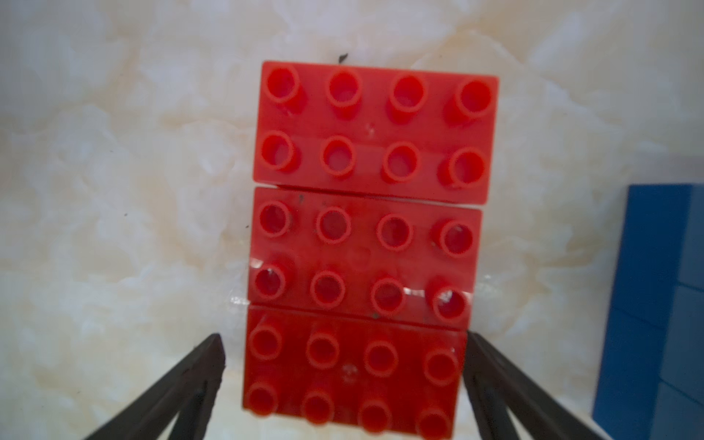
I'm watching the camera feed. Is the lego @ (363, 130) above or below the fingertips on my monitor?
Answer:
In the image, the lego @ (363, 130) is above the fingertips.
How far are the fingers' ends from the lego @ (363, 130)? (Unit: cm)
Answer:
About 7.7 centimetres from the lego @ (363, 130).
